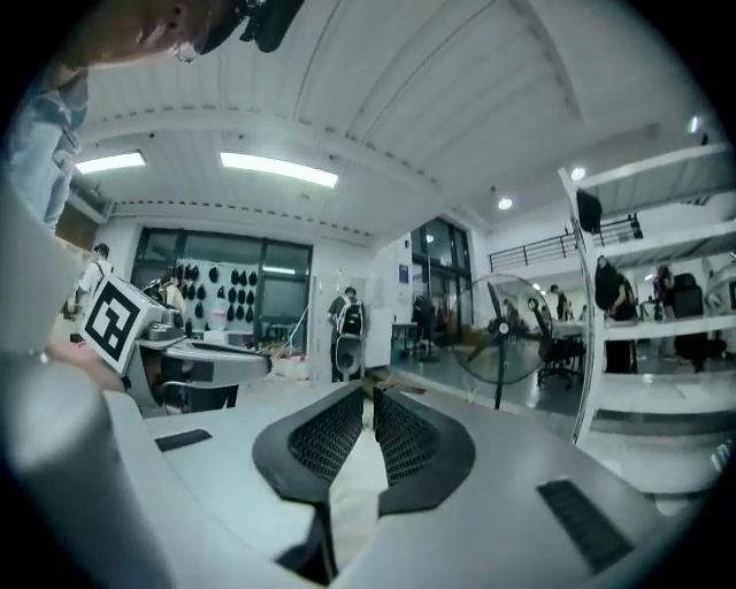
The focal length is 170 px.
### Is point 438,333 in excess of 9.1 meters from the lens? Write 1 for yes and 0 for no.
0

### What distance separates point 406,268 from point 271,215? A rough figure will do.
3.1 meters.

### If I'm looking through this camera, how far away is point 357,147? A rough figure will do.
1.5 meters.

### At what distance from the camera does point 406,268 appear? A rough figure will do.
4.2 meters.

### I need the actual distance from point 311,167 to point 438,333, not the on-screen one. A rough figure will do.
4.6 meters.

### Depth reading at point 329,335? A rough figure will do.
2.7 meters.

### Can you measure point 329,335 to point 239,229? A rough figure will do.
2.5 meters.

